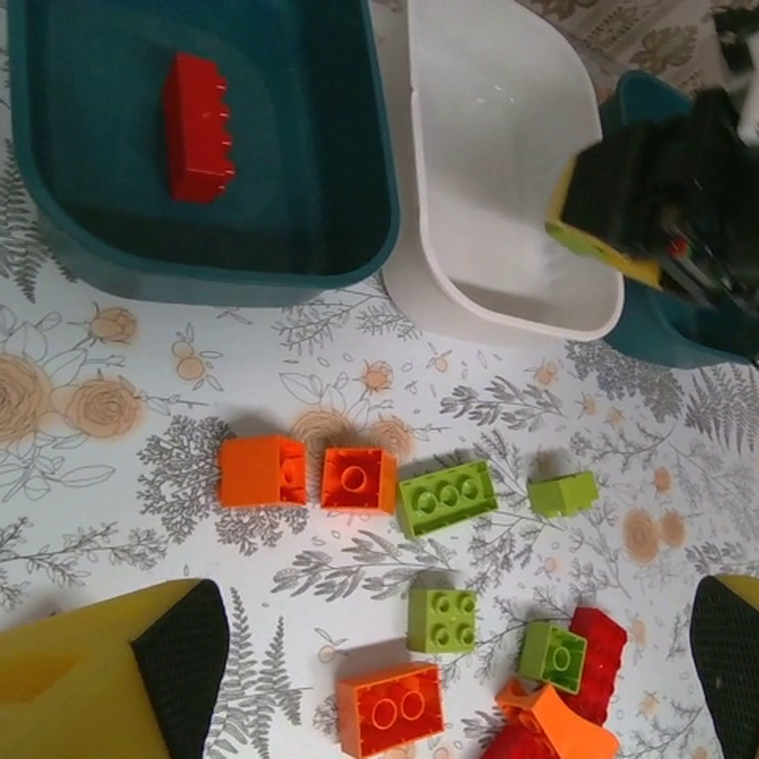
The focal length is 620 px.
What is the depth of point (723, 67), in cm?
27.9
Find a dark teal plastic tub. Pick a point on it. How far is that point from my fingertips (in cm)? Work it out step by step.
Where the fingertips would meet: pixel (458, 605), depth ≈ 9.4 cm
Dark teal plastic tub: pixel (302, 225), depth ≈ 35.1 cm
Forward = object depth - fingertip depth = 35.1 - 9.4 = 25.7 cm
Right of the fingertips ≈ -8.4 cm
Down from the fingertips ≈ -12.3 cm
Distance = sqrt(forward^2 + right^2 + down^2) = sqrt(25.7^2 + (-8.4)^2 + (-12.3)^2) = 29.7 cm
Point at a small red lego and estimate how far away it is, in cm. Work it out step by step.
Location: (200, 169)
Edges: (192, 56), (203, 201)
Apparent size = sqrt((203 - 192)^2 + (201 - 56)^2) = 145 px
Physical size ≈ 6.9 cm
Depth = focal length * physical size / apparent size = 620 * 6.9 / 145 = 29.5 cm
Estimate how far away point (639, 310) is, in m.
0.442
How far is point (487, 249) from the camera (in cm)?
43.8
